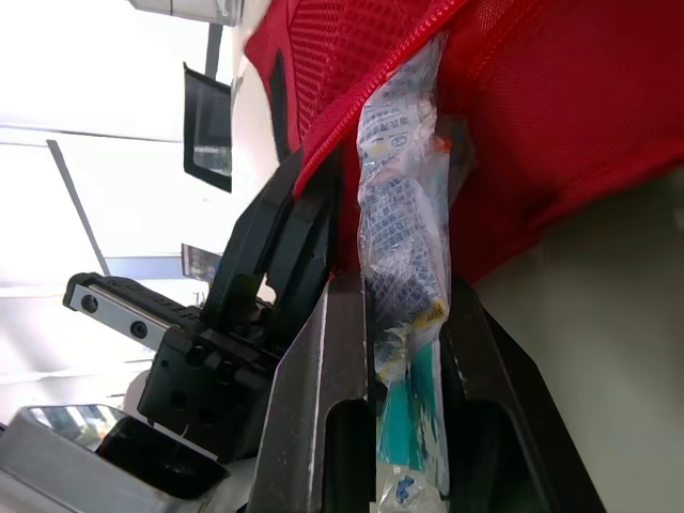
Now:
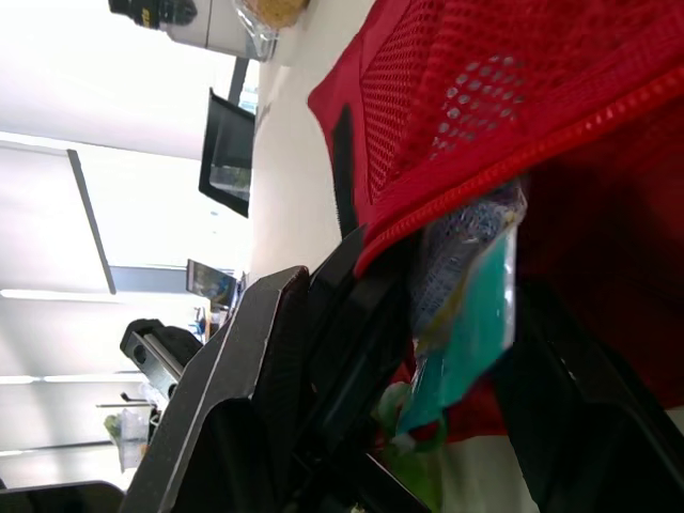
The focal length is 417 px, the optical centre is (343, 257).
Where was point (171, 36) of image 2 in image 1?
[134, 4]
